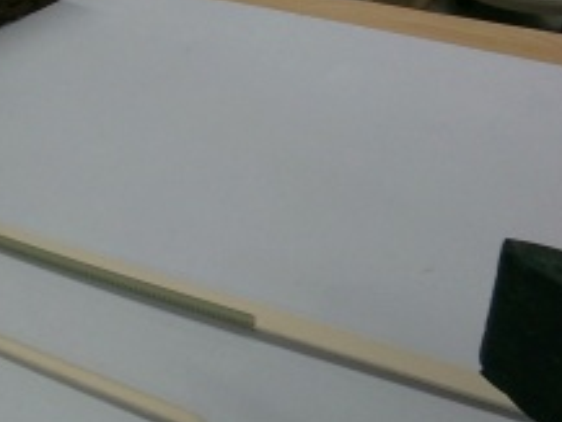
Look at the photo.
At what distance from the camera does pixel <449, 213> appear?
11.7 inches.
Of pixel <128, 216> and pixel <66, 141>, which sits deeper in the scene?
Pixel <66, 141>.
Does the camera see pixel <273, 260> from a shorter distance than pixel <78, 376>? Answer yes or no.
No.
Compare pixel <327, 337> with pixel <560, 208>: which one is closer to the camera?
Pixel <327, 337>.
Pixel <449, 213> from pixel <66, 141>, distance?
8.9 inches.
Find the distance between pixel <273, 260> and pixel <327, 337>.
2.0 inches.
